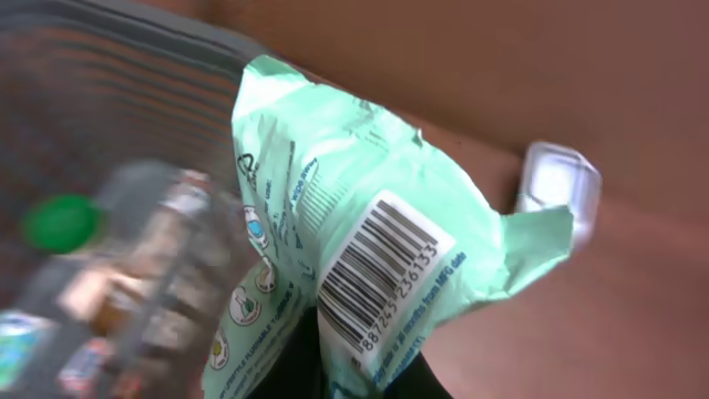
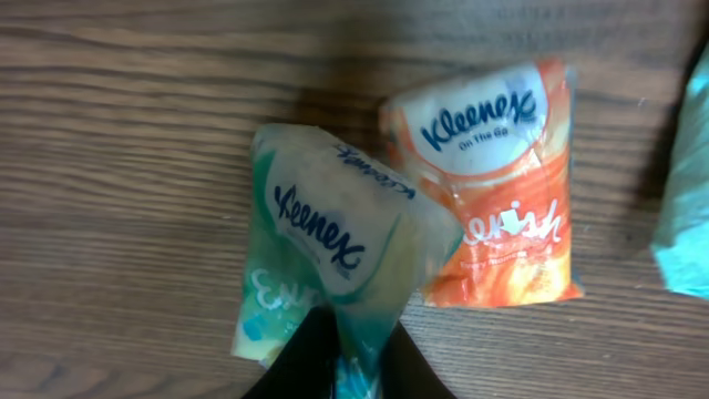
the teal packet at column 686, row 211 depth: 112 mm
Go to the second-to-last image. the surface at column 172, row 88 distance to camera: 368 mm
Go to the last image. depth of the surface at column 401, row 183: 90 mm
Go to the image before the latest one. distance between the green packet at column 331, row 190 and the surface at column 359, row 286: 20 mm
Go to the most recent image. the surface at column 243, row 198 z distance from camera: 143 mm
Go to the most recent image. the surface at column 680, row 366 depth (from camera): 158 mm
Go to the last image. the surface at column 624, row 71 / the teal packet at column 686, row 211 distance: 48 mm
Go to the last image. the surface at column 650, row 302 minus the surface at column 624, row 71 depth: 32 mm
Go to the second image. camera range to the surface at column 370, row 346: 74 mm
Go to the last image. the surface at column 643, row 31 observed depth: 110 mm
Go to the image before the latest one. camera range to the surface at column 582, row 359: 483 mm
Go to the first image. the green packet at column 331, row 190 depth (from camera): 74 mm
